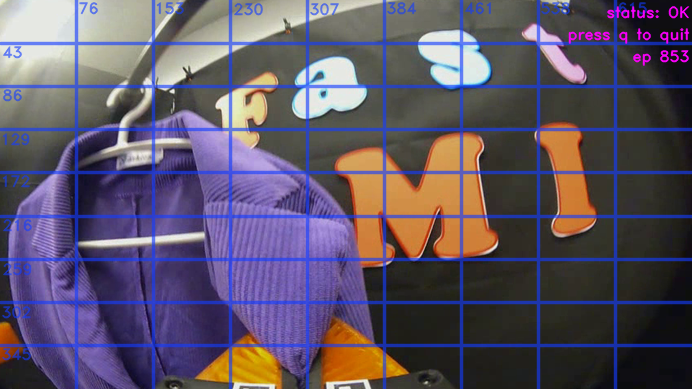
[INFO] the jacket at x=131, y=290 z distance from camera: 17 centimetres
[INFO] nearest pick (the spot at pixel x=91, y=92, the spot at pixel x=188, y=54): The spot at pixel x=91, y=92
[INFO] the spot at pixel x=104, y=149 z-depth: 18 centimetres
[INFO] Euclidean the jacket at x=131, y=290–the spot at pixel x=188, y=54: 270 centimetres
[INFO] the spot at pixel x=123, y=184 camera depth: 19 centimetres
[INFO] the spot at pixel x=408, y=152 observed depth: 64 centimetres
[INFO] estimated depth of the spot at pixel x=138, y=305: 17 centimetres
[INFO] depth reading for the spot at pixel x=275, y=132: 79 centimetres
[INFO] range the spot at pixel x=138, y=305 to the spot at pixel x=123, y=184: 14 centimetres
